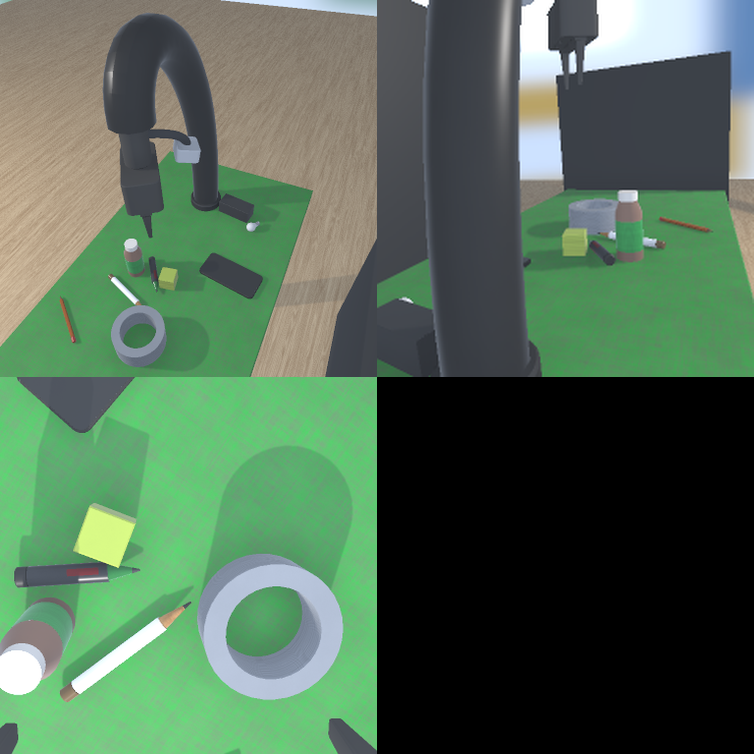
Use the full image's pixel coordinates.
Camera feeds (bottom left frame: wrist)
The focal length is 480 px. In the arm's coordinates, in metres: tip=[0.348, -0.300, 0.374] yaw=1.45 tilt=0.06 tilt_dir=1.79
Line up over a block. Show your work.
Block: at (105, 535)
Where the gripper would land: (155, 557)
Offset right in the picture ≈ -0.038 m
Offset up in the picture ≈ 0.025 m
Picture right, in the arm's axes = (cos(yaw), sin(yaw)) = (cos(1.45), sin(1.45)) = (0.121, 0.993)
Picture up, in the arm's axes = (-sin(yaw), cos(yaw)) = (-0.993, 0.121)
Move = offset right × picture right + offset up × picture up = -0.038 × (0.121, 0.993) + 0.025 × (-0.993, 0.121) = (-0.029, -0.035) m
Goal = tip + move = (0.348, -0.300) + (-0.029, -0.035) = (0.319, -0.335) m
Distance to move = √((-0.029)² + (-0.035)²) = 0.045 m
Lined up before moving (within 0.02 m)? 0.045 ≥ 0.02, so no
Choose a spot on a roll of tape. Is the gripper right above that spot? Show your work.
Roll of tape: at (291, 659)
Where the gripper would land: (155, 557)
Offset right in the picture ≈ 0.112 m
Offset up in the picture ≈ -0.085 m
Picture right, in the arm's axes = (cos(yaw), sin(yaw)) = (cos(1.45), sin(1.45)) = (0.121, 0.993)
Picture up, in the arm's axes = (-sin(yaw), cos(yaw)) = (-0.993, 0.121)
Move = offset right × picture right + offset up × picture up = 0.112 × (0.121, 0.993) + (-0.085) × (-0.993, 0.121) = (0.098, 0.101) m
Goal = tip + move = (0.348, -0.300) + (0.098, 0.101) = (0.446, -0.199) m
Distance to move = √(0.098² + 0.101²) = 0.141 m
Lined up (within 0.02 m)? 0.141 ≥ 0.02, so no
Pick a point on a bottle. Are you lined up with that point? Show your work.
Bottle: at (34, 645)
Where the gripper would land: (155, 557)
Offset right in the picture ≈ -0.083 m
Offset up in the picture ≈ -0.042 m
Picture right, in the arm's axes = (cos(yaw), sin(yaw)) = (cos(1.45), sin(1.45)) = (0.121, 0.993)
Picture up, in the arm's axes = (-sin(yaw), cos(yaw)) = (-0.993, 0.121)
Move = offset right × picture right + offset up × picture up = -0.083 × (0.121, 0.993) + (-0.042) × (-0.993, 0.121) = (0.032, -0.088) m
Goal = tip + move = (0.348, -0.300) + (0.032, -0.088) = (0.380, -0.388) m
Distance to move = √(0.032² + (-0.088)²) = 0.094 m
Lined up (within 0.02 m)? 0.094 ≥ 0.02, so no
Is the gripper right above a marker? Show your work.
Marker: at (69, 574)
Where the gripper would land: (155, 557)
Offset right in the picture ≈ -0.069 m
Offset up in the picture ≈ -0.010 m
Picture right, in the arm's axes = (cos(yaw), sin(yaw)) = (cos(1.45), sin(1.45)) = (0.121, 0.993)
Picture up, in the arm's axes = (-sin(yaw), cos(yaw)) = (-0.993, 0.121)
Move = offset right × picture right + offset up × picture up = -0.069 × (0.121, 0.993) + (-0.010) × (-0.993, 0.121) = (0.002, -0.070) m
Goal = tip + move = (0.348, -0.300) + (0.002, -0.070) = (0.350, -0.370) m
Distance to move = √(0.002² + (-0.070)²) = 0.070 m
Lined up (within 0.02 m)? 0.070 ≥ 0.02, so no
